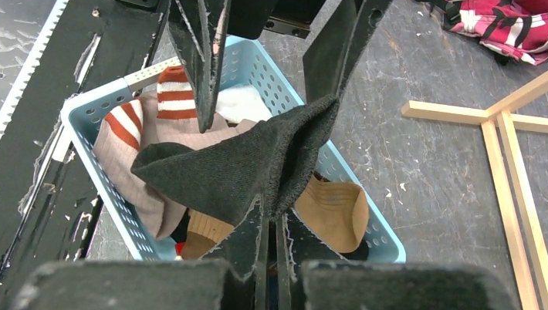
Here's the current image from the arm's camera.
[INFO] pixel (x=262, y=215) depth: 0.11 m
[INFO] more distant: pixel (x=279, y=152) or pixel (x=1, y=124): pixel (x=1, y=124)
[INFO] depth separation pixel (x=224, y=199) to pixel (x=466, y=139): 0.27 m
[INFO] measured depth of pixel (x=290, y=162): 0.14 m
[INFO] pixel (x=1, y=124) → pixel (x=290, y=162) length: 0.38 m
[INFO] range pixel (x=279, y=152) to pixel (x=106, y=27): 0.40 m
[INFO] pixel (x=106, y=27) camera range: 0.43 m
